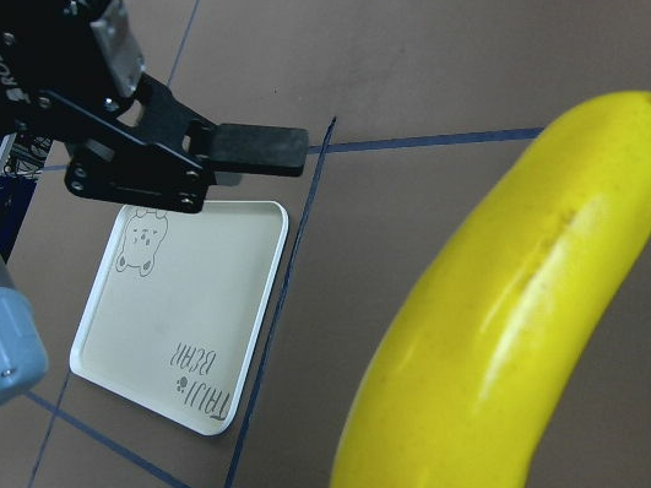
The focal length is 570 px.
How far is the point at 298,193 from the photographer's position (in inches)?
25.59

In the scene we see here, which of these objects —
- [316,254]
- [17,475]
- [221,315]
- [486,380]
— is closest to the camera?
[486,380]

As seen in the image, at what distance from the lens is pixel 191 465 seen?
615mm

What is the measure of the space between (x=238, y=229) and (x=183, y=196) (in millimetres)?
392

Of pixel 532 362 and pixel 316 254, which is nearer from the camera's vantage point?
pixel 532 362

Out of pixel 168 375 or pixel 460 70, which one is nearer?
pixel 460 70

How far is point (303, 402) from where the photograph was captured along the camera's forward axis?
543 mm

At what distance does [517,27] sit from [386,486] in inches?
20.01

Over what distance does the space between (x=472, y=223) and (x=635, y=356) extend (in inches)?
11.82

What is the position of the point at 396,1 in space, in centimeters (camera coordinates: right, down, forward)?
(8.1, -27.4, 64.7)

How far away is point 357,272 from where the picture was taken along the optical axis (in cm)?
55.4

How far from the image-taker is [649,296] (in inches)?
14.81

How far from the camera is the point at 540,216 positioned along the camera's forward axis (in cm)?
12.5

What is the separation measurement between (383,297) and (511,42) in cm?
26.4

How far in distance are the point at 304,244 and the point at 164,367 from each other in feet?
0.81

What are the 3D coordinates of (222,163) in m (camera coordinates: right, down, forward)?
(-0.053, -0.041, 0.297)

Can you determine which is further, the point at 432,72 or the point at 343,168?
the point at 343,168

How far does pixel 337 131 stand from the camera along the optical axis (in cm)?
64.1

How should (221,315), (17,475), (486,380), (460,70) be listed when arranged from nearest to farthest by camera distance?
1. (486,380)
2. (460,70)
3. (221,315)
4. (17,475)

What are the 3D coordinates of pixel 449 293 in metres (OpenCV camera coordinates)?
(0.028, 0.011, 0.125)

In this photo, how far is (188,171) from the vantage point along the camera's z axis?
294mm

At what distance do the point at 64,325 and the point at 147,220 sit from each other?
0.23 meters

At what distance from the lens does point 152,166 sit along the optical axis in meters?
0.29
